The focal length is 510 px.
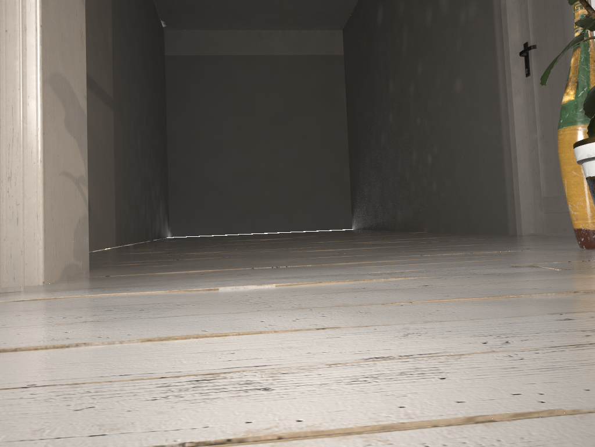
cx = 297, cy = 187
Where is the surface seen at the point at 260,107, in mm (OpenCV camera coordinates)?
(-551, -1178, 7553)

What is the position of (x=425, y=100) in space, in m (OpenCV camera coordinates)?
(1.12, -0.77, 4.53)

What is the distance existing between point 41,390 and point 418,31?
4.68 metres

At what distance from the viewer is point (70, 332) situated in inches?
27.4

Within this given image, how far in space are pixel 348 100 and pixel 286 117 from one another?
3.09 ft

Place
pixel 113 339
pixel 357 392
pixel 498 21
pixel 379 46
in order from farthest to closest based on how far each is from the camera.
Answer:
pixel 379 46
pixel 498 21
pixel 113 339
pixel 357 392

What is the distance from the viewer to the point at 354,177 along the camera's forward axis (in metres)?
7.29

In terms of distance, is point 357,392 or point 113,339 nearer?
point 357,392

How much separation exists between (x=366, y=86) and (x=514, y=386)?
630cm

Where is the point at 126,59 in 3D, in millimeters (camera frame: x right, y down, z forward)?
(-1561, -1171, 4688)

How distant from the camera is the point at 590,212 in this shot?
1711 millimetres

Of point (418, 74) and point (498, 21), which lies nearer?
point (498, 21)

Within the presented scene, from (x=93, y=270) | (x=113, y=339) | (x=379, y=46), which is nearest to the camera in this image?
(x=113, y=339)

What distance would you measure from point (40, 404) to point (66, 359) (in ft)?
0.50

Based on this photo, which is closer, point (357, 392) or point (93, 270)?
point (357, 392)

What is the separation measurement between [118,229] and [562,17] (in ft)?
11.2

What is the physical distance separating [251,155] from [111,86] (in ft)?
11.6

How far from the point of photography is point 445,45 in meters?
4.07

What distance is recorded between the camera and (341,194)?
299 inches

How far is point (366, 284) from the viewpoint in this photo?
108cm

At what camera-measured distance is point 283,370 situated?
0.48m

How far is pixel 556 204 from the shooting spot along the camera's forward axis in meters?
2.91

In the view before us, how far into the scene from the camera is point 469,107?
368 centimetres
